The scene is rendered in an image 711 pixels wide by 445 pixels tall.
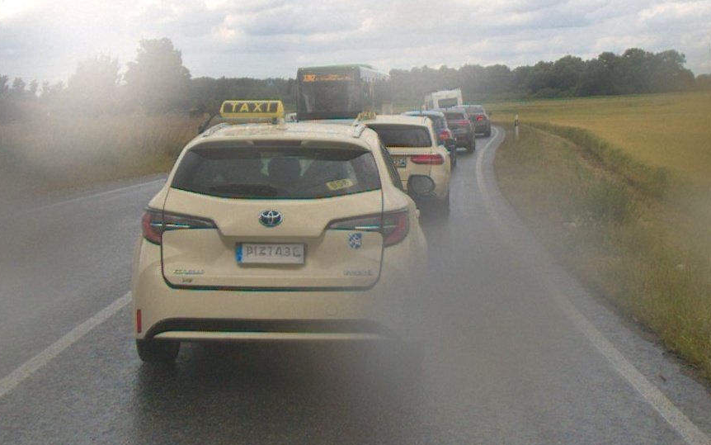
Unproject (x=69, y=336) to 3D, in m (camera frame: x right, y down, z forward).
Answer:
(-1.93, 0.73, 9.07)

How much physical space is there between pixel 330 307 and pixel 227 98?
6.22 ft

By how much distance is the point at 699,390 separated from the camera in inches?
296

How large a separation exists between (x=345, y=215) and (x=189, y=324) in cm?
103

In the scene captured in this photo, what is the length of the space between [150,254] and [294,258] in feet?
2.58

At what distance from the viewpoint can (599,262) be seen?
13.1 metres

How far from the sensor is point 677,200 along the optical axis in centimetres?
3097

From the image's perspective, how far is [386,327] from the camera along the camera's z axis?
7.24 meters

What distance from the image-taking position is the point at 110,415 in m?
7.16

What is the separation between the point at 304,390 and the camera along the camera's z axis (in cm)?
722

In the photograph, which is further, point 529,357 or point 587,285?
point 587,285

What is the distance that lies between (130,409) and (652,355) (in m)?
3.41

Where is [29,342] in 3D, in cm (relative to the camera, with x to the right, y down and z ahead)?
(-218, 76, 898)

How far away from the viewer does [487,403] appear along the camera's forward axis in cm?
716

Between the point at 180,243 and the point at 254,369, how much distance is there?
100cm

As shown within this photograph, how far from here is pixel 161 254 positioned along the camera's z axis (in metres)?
7.26

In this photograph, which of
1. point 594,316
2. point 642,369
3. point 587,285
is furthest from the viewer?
point 587,285

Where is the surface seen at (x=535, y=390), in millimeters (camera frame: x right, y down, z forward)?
(1005, 885, 7513)

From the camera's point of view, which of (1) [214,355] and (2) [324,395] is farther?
(1) [214,355]

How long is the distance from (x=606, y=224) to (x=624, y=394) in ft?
32.3

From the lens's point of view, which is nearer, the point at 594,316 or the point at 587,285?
the point at 594,316

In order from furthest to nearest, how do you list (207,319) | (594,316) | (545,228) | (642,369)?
(545,228), (594,316), (642,369), (207,319)

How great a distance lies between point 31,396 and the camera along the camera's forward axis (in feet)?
23.7
